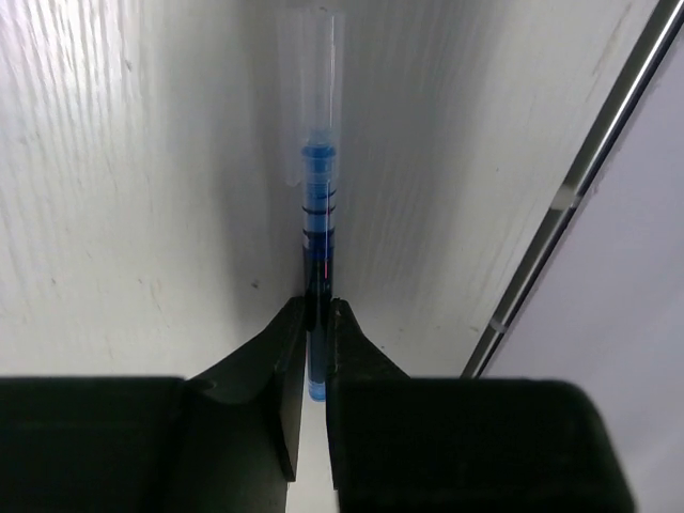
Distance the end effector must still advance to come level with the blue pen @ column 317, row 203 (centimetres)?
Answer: Estimated 0.9 centimetres.
